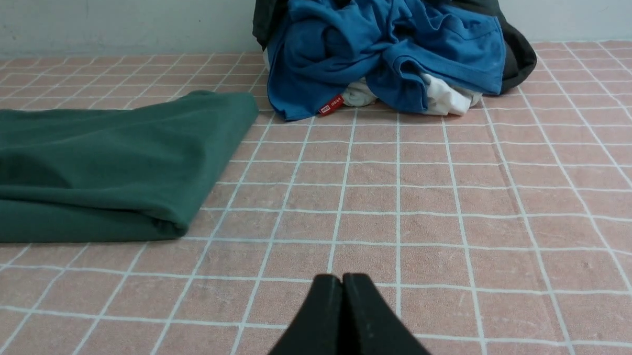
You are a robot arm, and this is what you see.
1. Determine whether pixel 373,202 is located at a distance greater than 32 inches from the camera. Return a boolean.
False
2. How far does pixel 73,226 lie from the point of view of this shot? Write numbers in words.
Fifteen inches.
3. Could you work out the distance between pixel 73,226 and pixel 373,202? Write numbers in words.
Nine inches.
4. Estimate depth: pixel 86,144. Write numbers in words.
Sixteen inches.
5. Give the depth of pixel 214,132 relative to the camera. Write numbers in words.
Seventeen inches.
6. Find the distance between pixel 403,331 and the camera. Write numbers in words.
Three inches.
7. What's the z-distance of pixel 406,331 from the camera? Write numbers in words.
Three inches.
